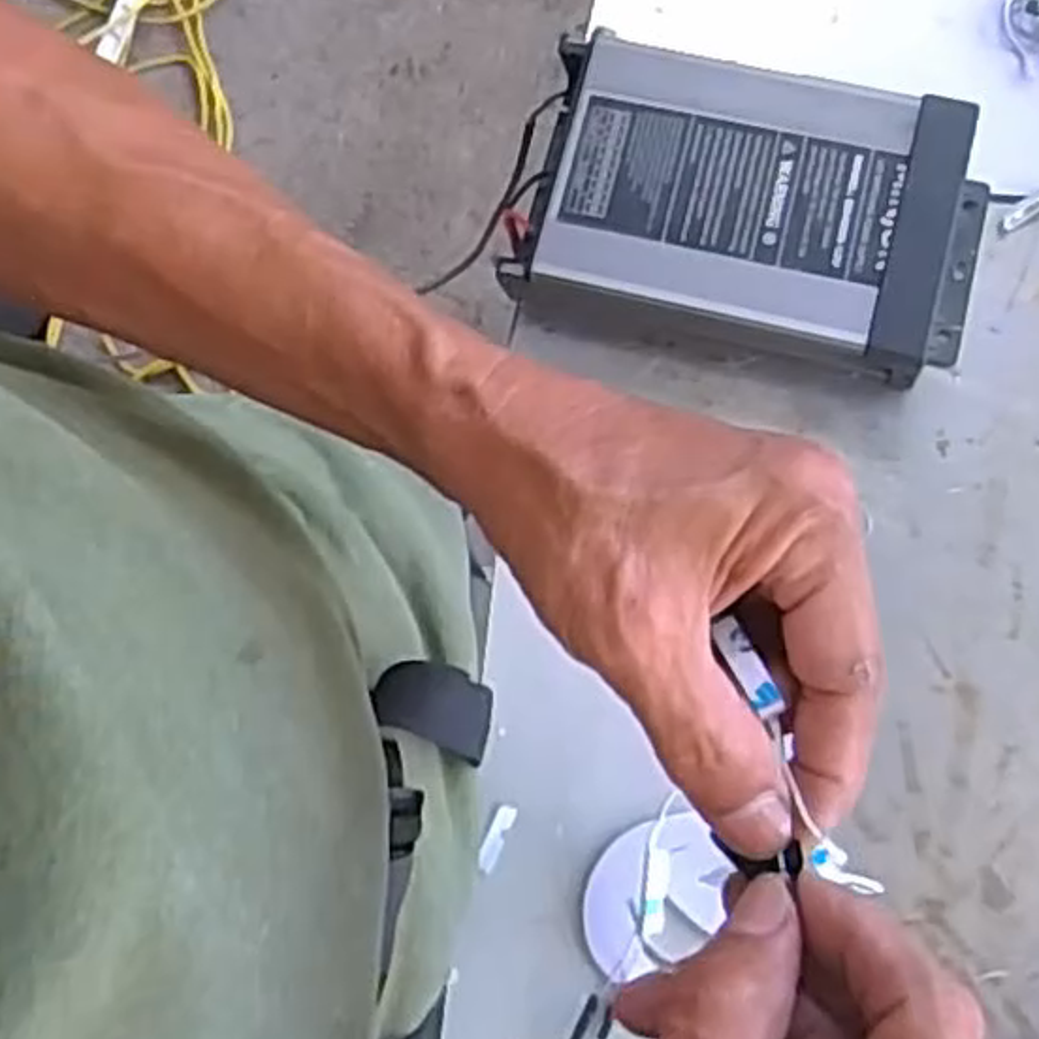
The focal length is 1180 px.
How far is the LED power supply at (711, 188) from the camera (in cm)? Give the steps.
Opposite edges: (508, 218), (969, 307)
Actual size ≈ 19.7 cm
Size in the image = √((969 − 508)² + (307 − 218)²) = 470 px
Depth = focal length × actual size / size in the image = 1180 × 19.7 / 470 = 49.5 cm
